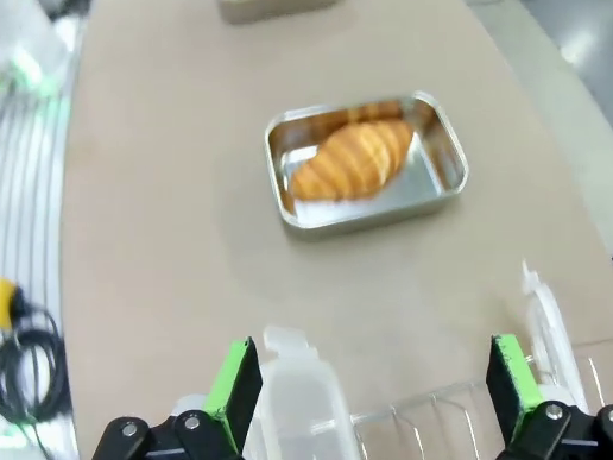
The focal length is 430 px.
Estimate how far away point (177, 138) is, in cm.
47.3
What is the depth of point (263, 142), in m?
0.473
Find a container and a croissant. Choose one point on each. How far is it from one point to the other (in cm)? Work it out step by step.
Container: at (434, 174), depth ≈ 45.8 cm
Croissant: at (362, 155), depth ≈ 41.7 cm
Difference across the image ≈ 8.0 cm
Depth difference = 45.8 - 41.7 = 4.1 cm
Distance = √(difference across the image² + depth difference²) = √(8.0² + 4.1²) = 9.0 cm
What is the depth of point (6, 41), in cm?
58.5
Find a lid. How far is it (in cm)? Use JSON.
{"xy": [302, 441], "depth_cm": 34.2}
